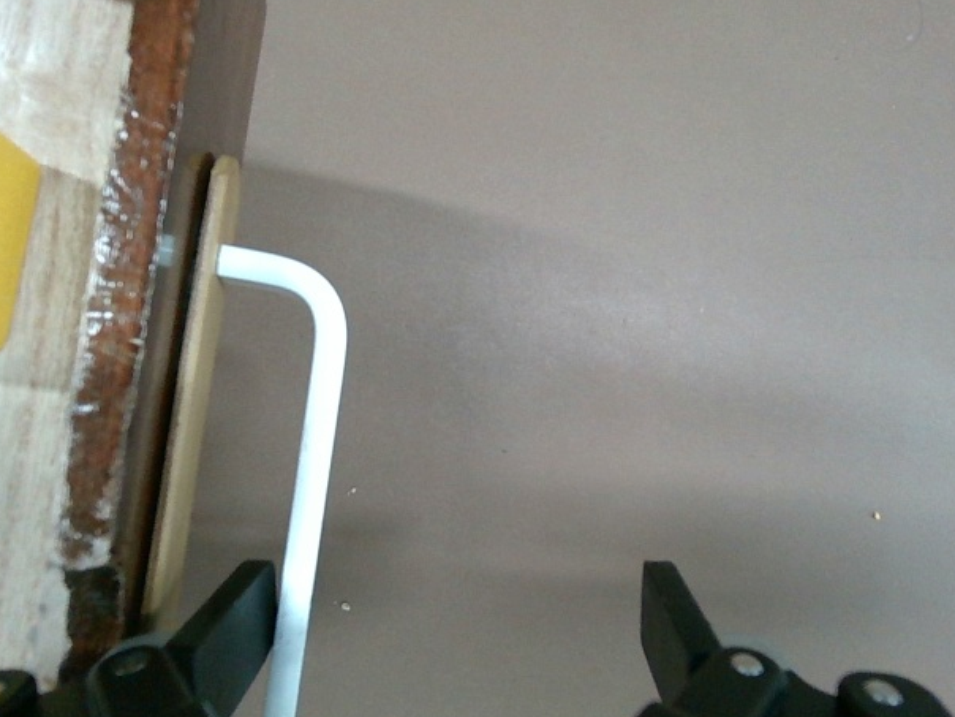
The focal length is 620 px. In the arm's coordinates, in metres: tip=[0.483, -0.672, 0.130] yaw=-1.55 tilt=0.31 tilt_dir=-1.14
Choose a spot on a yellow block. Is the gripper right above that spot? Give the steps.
Yellow block: at (8, 236)
Spot straight below the gripper: (400, 500)
Gap right in the picture ≈ -0.110 m
Gap up in the picture ≈ 0.096 m
Picture right, in the arm's axes = (cos(yaw), sin(yaw)) = (cos(-1.55), sin(-1.55)) = (0.021, -1.000)
Picture up, in the arm's axes = (-sin(yaw), cos(yaw)) = (1.000, 0.021)
Move = gap right × picture right + gap up × picture up = -0.110 × (0.021, -1.000) + 0.096 × (1.000, 0.021) = (0.094, 0.112) m
New position = tip + move = (0.483, -0.672) + (0.094, 0.112) = (0.577, -0.560) m
Distance to move = √(0.094² + 0.112²) = 0.146 m
Lined up (within 0.02 m)? 0.146 ≥ 0.02, so no
